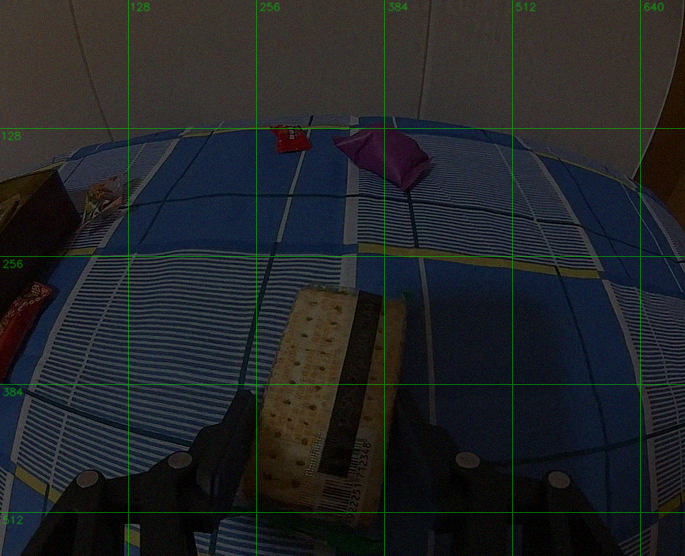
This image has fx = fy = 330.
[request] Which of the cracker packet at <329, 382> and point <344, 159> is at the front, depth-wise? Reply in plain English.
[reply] The cracker packet at <329, 382> is the nearer one.
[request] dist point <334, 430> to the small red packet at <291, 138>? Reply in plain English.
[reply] I'd say 22.5 centimeters.
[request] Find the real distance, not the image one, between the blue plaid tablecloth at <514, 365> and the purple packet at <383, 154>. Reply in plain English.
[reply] Looks like 15.2 centimeters.
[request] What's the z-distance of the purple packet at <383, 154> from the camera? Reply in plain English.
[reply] That's 20.6 centimeters.
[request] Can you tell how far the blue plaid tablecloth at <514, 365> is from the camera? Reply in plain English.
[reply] The blue plaid tablecloth at <514, 365> sits about 13.3 centimeters away.
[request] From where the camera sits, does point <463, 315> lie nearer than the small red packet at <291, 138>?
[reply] yes
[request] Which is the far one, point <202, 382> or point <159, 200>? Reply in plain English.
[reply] Point <159, 200>, by depth.
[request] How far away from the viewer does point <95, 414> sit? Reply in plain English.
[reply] The camera is 11.1 centimeters from point <95, 414>.
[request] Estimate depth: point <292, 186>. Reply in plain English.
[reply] It's about 21.5 centimeters away.
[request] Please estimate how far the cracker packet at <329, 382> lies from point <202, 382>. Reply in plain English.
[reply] I'd say 5.9 centimeters.
